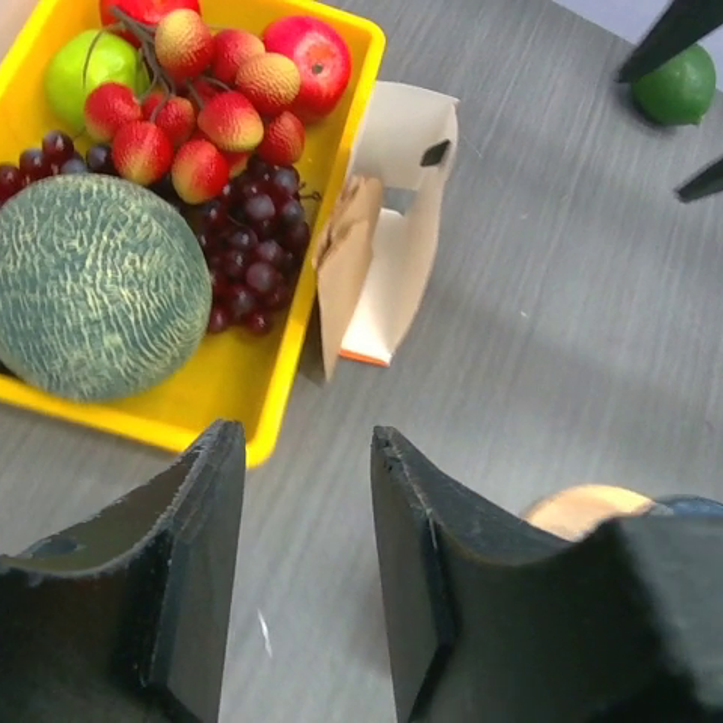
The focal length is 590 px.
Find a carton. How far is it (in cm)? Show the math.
Location: (416, 157)
Edges: (347, 357), (415, 86)
Span in pixels = sqrt((415 - 347)^2 + (357 - 86)^2) = 279 px
Physical span: about 18.6 cm
Depth = focal length * physical span / span in pixels = 590 * 18.6 / 279 = 39.3 cm
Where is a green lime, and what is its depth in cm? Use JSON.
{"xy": [677, 94], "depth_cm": 54.8}
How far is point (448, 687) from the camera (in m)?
0.073
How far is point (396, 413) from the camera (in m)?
0.431
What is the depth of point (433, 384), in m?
0.444
